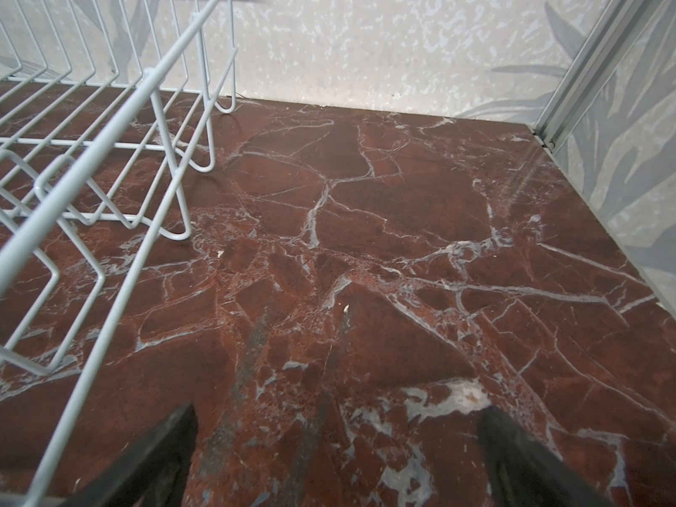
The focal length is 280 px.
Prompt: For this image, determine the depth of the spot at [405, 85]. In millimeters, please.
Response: 399 mm, roughly.

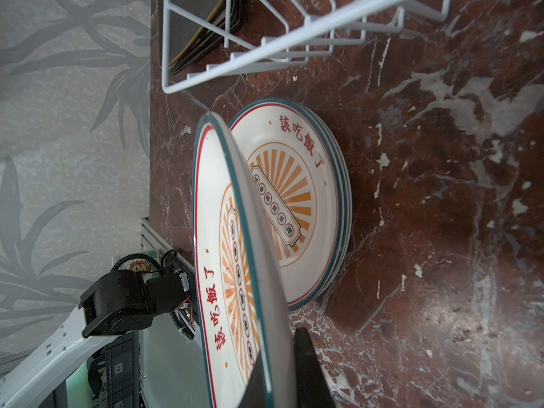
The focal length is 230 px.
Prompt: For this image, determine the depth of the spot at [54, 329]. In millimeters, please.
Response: 613 mm, roughly.

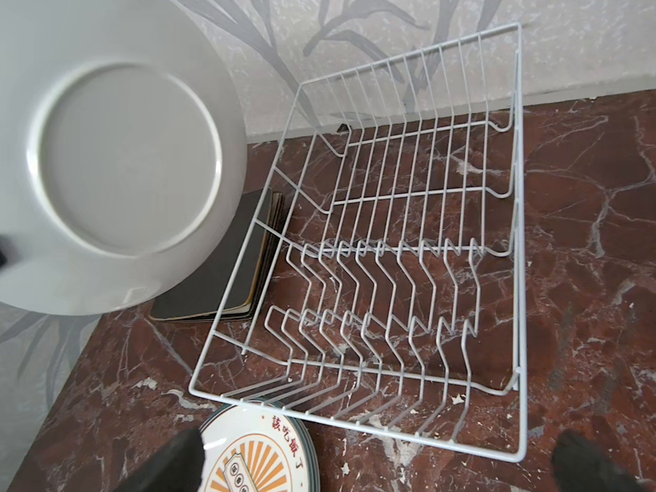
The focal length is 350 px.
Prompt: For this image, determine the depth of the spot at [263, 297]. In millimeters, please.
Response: 555 mm, roughly.

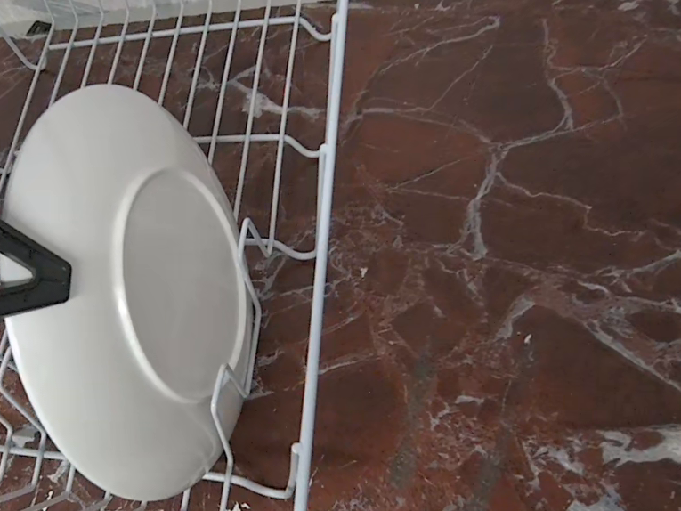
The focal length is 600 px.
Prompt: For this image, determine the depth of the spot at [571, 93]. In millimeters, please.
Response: 465 mm, roughly.

